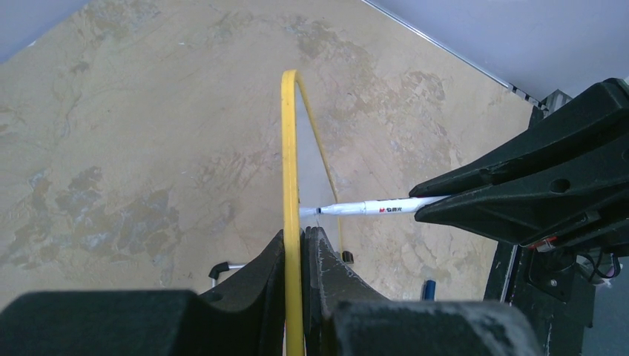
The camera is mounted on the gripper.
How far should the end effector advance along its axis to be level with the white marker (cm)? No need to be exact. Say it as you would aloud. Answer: five centimetres
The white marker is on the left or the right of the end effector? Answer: right
